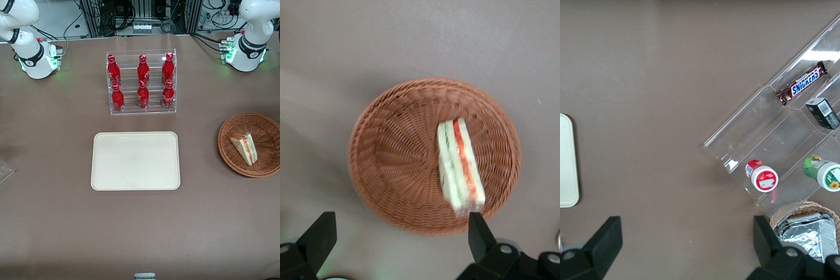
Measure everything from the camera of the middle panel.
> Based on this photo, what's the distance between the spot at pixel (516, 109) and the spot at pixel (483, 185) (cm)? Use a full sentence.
The Euclidean distance from the spot at pixel (516, 109) to the spot at pixel (483, 185) measures 15.1cm.
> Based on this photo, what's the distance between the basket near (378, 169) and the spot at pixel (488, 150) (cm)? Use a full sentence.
The Euclidean distance from the basket near (378, 169) to the spot at pixel (488, 150) measures 21.1cm.
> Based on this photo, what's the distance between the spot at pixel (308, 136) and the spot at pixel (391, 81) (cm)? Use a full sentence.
The Euclidean distance from the spot at pixel (308, 136) to the spot at pixel (391, 81) measures 20.1cm.
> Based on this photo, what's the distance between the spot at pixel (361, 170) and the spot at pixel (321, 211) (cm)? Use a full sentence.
The Euclidean distance from the spot at pixel (361, 170) to the spot at pixel (321, 211) measures 18.1cm.
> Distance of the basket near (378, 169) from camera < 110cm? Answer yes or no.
Yes
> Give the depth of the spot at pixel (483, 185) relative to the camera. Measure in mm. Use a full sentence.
Along the camera's viewing axis, the spot at pixel (483, 185) is 428mm out.
